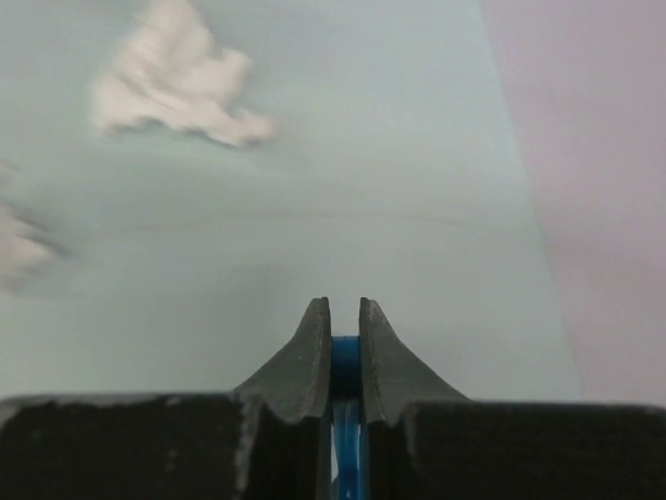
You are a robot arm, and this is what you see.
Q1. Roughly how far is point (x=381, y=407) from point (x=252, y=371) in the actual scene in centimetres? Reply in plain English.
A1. In the real scene, point (x=381, y=407) and point (x=252, y=371) are separated by 16.7 centimeters, point to point.

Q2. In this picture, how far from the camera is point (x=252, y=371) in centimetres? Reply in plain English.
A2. The camera is separated from point (x=252, y=371) by 22.8 centimeters.

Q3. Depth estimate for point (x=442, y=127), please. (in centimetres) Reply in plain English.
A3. Point (x=442, y=127) appears at a camera distance of 37.2 centimeters.

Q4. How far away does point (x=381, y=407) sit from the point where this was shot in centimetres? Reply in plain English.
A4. Relative to the camera, point (x=381, y=407) sits at a depth of 7.0 centimeters.

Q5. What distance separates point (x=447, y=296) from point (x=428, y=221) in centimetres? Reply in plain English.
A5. The straight-line distance between point (x=447, y=296) and point (x=428, y=221) is 5.3 centimeters.

